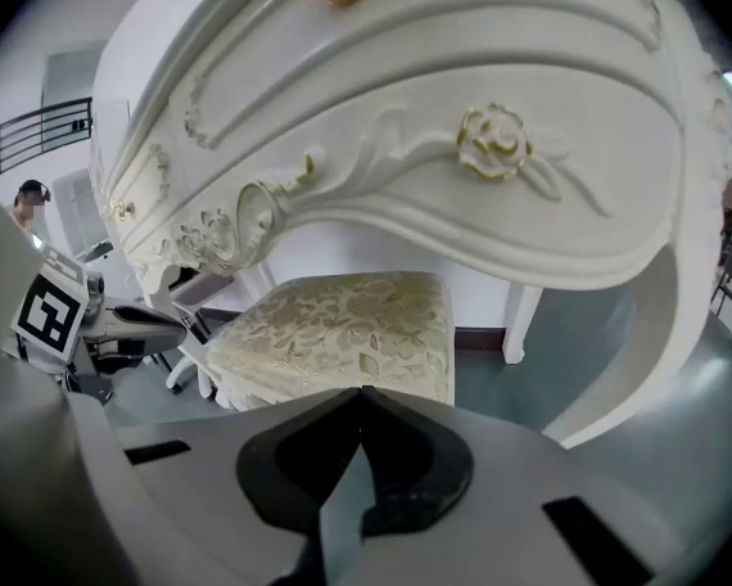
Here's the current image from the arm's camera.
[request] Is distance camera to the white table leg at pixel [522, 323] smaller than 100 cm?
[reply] yes
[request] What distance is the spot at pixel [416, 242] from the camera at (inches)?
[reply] 3.8 in
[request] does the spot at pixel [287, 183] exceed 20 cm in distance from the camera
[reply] no
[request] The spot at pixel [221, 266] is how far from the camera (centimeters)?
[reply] 17.2 cm
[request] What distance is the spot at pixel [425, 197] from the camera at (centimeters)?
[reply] 8.0 cm
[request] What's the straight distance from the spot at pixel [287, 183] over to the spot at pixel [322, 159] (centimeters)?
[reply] 2.8 cm
